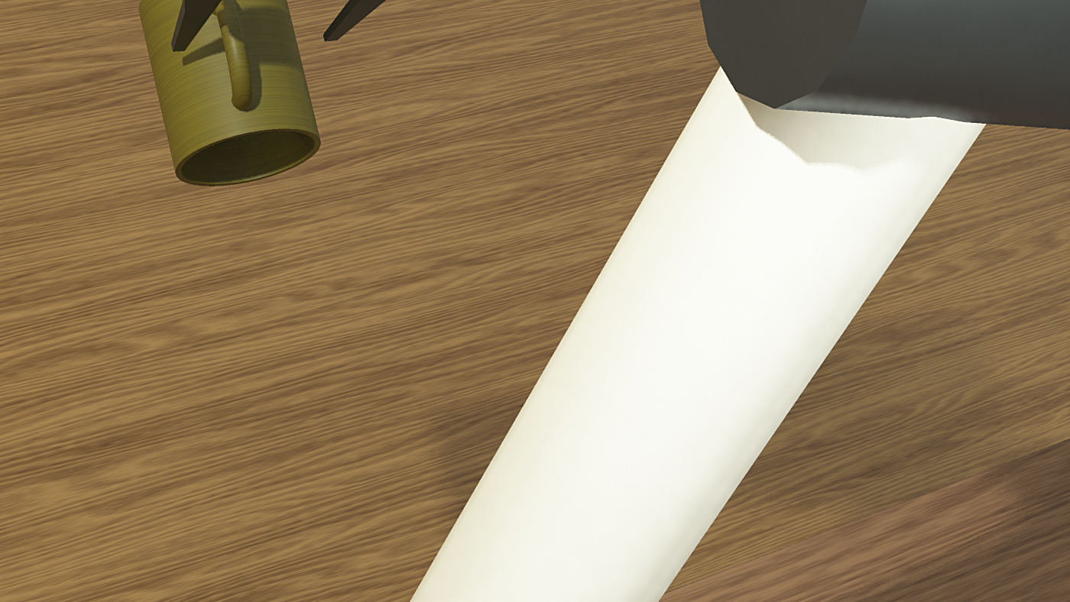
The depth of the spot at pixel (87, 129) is 299 cm.
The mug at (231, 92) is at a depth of 137 cm.
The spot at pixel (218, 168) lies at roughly 143 cm from the camera.
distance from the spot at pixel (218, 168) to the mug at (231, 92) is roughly 7 cm
